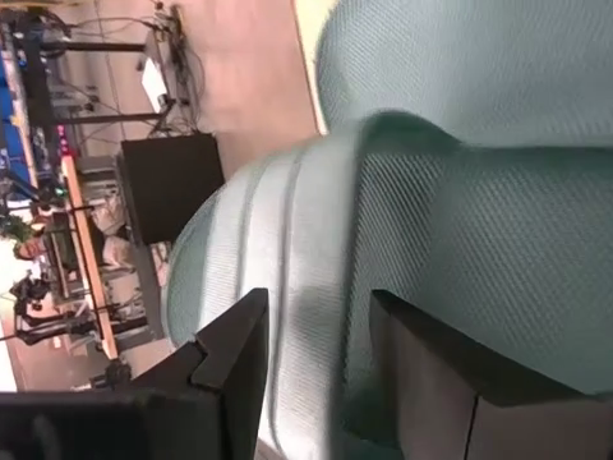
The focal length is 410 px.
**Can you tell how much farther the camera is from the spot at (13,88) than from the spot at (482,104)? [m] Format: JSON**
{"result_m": 2.1}

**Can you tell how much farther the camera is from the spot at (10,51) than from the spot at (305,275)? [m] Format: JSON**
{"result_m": 2.1}

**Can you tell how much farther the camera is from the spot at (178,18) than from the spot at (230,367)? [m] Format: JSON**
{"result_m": 2.5}

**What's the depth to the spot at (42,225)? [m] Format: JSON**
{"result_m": 2.7}

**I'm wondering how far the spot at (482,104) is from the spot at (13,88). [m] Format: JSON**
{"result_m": 2.9}

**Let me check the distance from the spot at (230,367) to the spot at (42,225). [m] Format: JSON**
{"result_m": 3.2}

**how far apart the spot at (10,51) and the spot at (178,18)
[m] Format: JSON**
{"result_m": 1.0}

